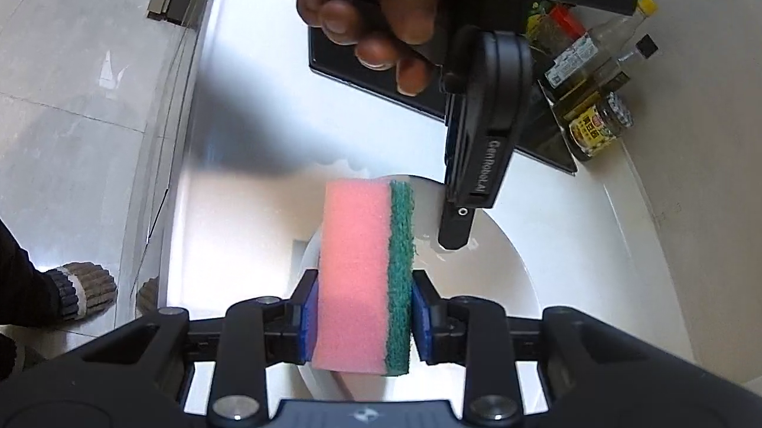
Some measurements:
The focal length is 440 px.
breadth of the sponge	2.7 centimeters
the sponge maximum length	5.9 centimeters
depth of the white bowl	27.9 centimeters
